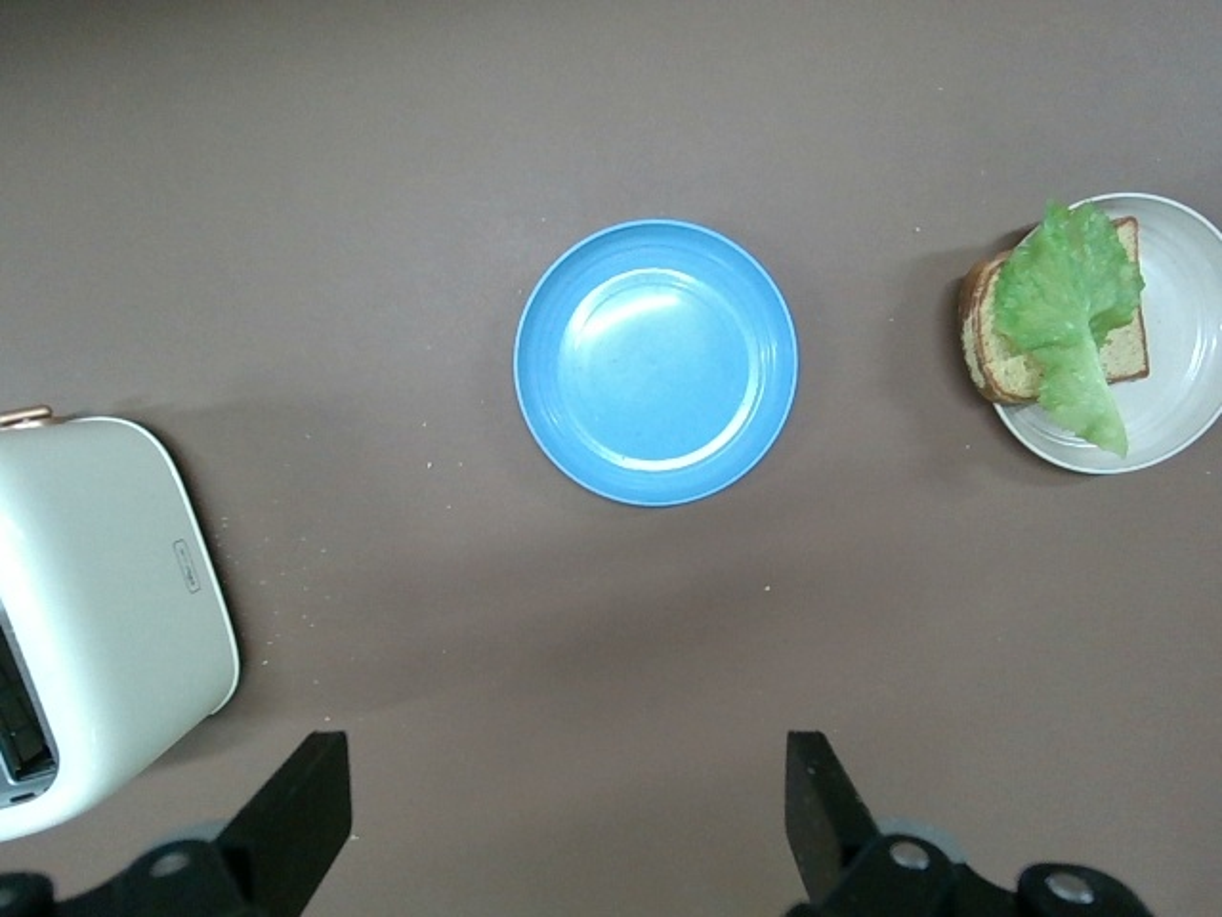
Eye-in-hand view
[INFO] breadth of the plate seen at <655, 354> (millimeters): 198
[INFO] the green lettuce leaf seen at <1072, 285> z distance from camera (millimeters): 475
